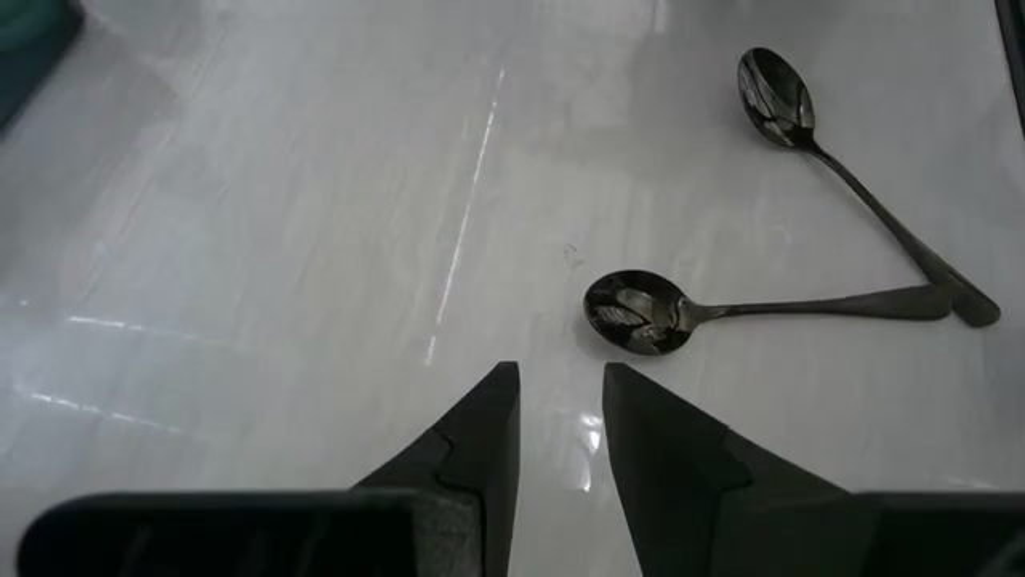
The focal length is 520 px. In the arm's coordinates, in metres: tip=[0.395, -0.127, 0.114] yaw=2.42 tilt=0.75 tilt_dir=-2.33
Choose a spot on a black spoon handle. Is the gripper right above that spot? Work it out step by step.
Black spoon handle: at (977, 310)
Where the gripper would land: (532, 447)
Offset right in the image: about 0.206 m
Offset up in the image: about 0.059 m
Image right, in the arm's axes = (cos(yaw), sin(yaw)) = (cos(2.42), sin(2.42)) = (-0.751, 0.661)
Image up, in the arm's axes = (-sin(yaw), cos(yaw)) = (-0.661, -0.751)
Move = offset right * image right + offset up * image up = 0.206 * (-0.751, 0.661) + 0.059 * (-0.661, -0.751) = (-0.194, 0.092) m
Goal = tip + move = (0.395, -0.127) + (-0.194, 0.092) = (0.201, -0.035) m
Distance to move = sqrt((-0.194)^2 + 0.092^2) = 0.215 m
Lined up (within 0.02 m)? 0.215 >= 0.02, so no
